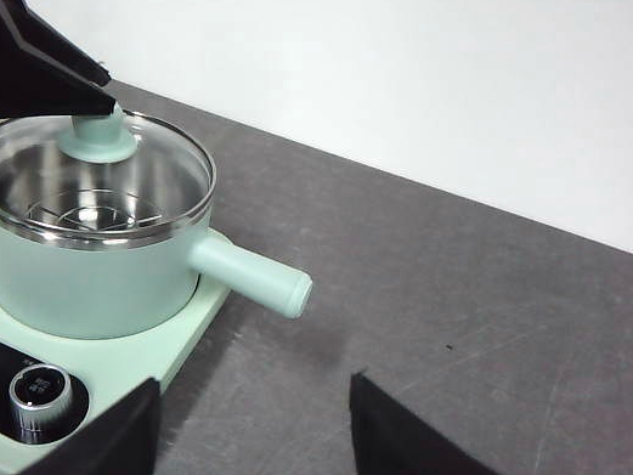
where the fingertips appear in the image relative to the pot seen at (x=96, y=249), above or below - below
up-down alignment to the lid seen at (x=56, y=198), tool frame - down 2.8 cm
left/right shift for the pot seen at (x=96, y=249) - left 9.2 cm
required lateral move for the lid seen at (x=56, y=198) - left
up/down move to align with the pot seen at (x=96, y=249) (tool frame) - down 3.6 cm
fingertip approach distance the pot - 19.6 cm
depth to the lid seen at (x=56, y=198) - 39.8 cm
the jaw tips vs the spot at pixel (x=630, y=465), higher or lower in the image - higher
